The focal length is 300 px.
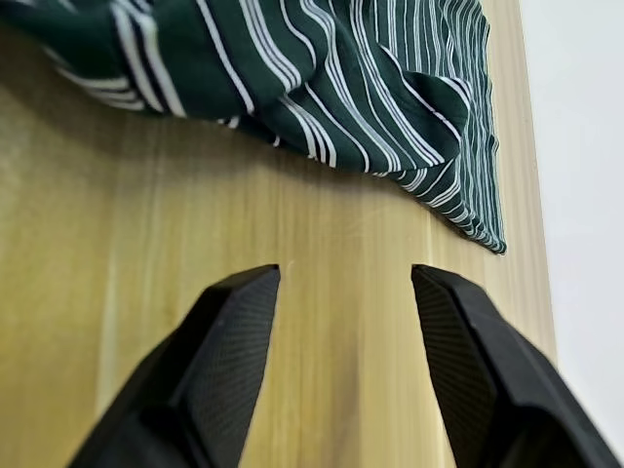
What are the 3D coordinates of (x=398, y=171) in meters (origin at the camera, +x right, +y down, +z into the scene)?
(0.048, -0.049, 0.180)

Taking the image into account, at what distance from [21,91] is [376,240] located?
161mm

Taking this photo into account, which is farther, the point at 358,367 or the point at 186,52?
the point at 358,367

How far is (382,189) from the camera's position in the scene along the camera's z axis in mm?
193

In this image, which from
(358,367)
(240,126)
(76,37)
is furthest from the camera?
(358,367)

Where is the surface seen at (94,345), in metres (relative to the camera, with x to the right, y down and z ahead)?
(-0.062, 0.026, 0.082)

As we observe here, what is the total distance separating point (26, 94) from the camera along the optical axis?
75 mm

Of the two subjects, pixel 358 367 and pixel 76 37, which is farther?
pixel 358 367

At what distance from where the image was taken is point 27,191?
75 mm

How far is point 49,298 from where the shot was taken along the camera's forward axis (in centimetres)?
7.6

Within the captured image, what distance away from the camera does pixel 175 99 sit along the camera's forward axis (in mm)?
87

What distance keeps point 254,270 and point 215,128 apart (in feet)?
0.192

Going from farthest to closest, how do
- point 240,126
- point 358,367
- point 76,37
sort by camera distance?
1. point 358,367
2. point 240,126
3. point 76,37

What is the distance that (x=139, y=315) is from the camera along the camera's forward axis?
0.296 feet

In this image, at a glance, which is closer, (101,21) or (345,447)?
(101,21)

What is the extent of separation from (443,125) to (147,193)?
0.179 metres

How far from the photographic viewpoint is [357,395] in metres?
0.157

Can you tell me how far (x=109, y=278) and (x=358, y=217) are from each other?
12.3cm

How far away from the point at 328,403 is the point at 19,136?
5.76 inches

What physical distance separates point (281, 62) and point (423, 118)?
119mm

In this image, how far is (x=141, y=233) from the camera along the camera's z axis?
9.2 centimetres

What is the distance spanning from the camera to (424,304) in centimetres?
8.6

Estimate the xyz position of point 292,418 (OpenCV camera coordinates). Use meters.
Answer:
(-0.011, 0.071, 0.125)
